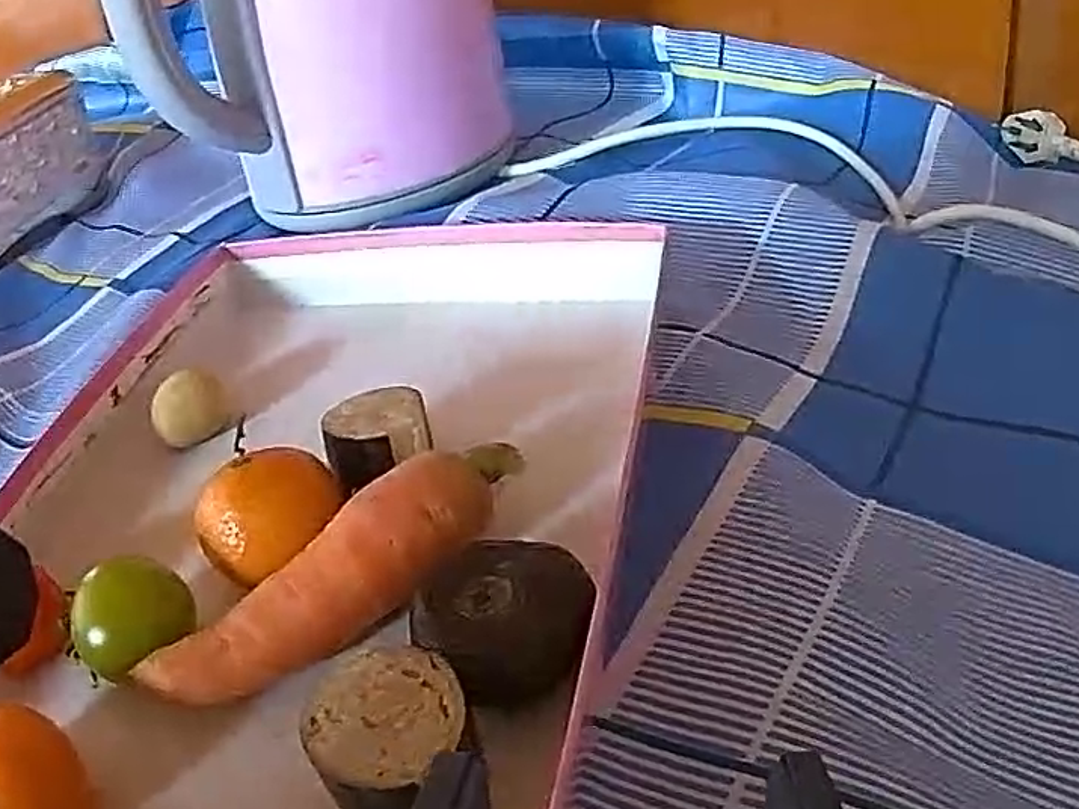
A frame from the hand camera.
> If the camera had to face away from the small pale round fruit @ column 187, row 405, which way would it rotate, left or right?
right
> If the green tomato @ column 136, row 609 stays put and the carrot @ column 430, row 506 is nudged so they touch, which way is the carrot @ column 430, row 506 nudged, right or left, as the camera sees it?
left
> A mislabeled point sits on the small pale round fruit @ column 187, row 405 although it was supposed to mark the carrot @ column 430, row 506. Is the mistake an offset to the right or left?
left
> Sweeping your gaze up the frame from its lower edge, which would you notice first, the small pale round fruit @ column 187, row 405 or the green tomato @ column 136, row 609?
the green tomato
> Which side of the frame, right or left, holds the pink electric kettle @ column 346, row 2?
left
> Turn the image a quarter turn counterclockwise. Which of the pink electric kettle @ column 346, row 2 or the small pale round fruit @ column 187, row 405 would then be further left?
the pink electric kettle
